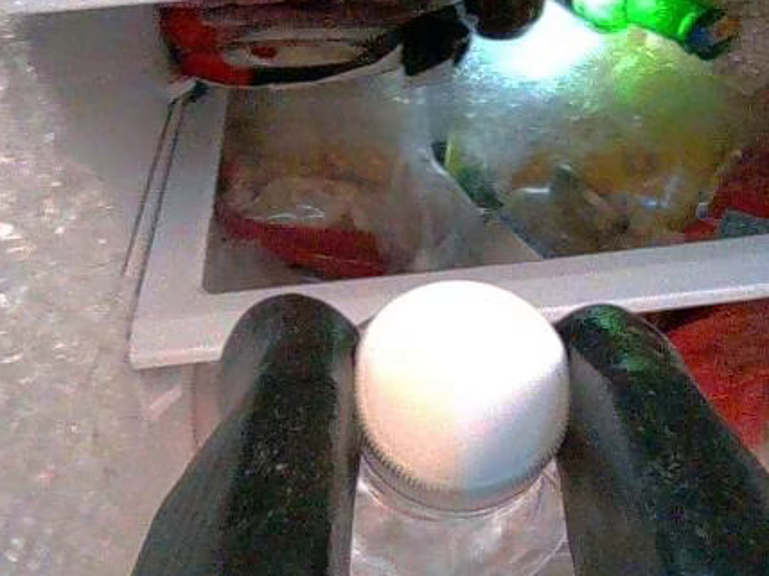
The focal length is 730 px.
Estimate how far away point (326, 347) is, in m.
0.083
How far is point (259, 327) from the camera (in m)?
0.087
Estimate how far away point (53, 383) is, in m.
0.203
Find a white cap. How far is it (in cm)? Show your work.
Position in the image: (462, 372)
Opposite edges: (462, 282), (462, 508)
Size in pixels = 508 - 282 = 226 px
True size: about 2.8 cm
Distance from the camera = focal length * true size / size in pixels = 730 * 2.8 / 226 = 9.0 cm
